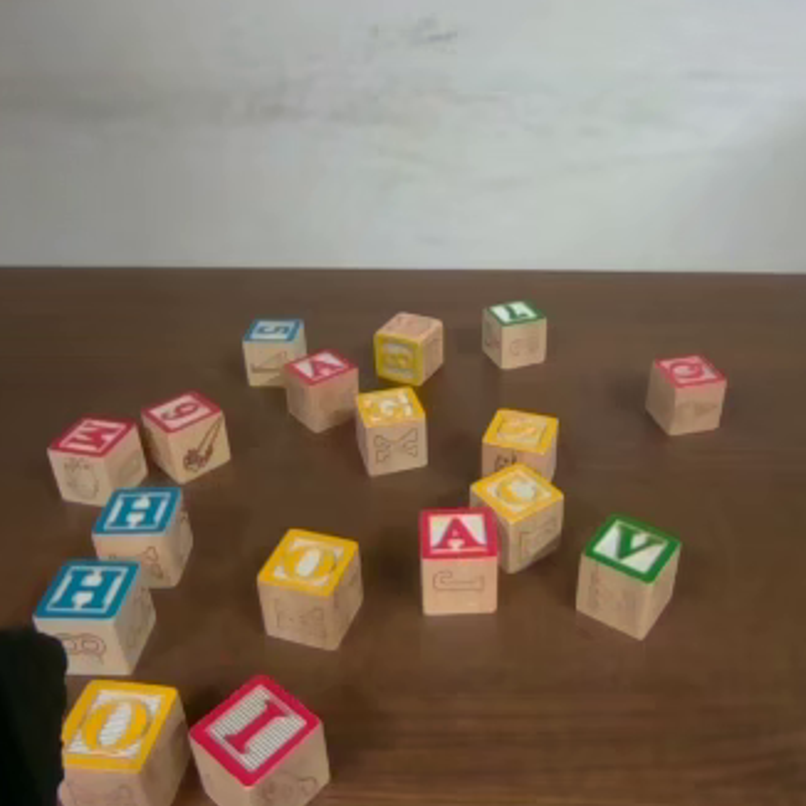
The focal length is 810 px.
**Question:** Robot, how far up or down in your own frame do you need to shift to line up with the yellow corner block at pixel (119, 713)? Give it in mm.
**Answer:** Nudge it 130 mm down.

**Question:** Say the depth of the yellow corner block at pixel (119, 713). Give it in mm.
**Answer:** Depth: 248 mm.

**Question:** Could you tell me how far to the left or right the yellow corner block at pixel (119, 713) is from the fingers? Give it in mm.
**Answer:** Should be 105 mm to the left.

